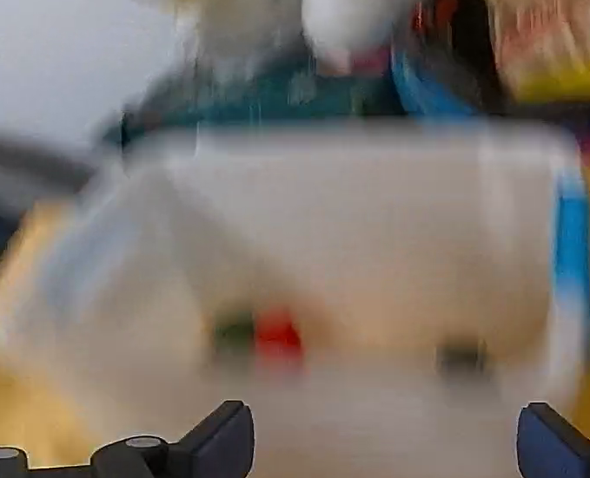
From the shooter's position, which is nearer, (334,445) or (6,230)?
(334,445)

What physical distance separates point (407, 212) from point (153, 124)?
13.64 inches

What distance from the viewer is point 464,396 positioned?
0.196 m

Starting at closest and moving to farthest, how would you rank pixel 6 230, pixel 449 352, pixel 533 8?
pixel 449 352 < pixel 533 8 < pixel 6 230

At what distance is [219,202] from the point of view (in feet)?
1.342

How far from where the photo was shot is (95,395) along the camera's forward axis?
0.295 meters

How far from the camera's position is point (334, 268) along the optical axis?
1.334ft

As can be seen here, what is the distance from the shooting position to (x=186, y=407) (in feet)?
0.865

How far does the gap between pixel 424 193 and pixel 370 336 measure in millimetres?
114

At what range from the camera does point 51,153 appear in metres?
1.010

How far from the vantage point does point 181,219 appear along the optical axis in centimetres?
41.6

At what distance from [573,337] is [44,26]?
2.842 feet

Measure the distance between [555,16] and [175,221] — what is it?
1.059ft

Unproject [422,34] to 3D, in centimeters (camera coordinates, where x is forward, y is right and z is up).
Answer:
(52.6, 10.5, 17.6)

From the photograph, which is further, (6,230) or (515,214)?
(6,230)

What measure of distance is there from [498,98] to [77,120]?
68.1 cm

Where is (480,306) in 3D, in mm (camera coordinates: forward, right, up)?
(378, 112, -41)

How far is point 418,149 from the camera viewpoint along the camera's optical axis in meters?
0.341

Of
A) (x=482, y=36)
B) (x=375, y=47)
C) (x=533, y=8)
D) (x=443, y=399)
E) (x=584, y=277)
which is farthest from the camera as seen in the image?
(x=375, y=47)

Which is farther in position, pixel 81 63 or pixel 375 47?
pixel 81 63

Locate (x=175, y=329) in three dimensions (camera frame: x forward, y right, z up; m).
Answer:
(0.422, -0.080, -0.059)

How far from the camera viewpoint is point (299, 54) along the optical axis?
2.104 ft

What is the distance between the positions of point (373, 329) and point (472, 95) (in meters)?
0.198
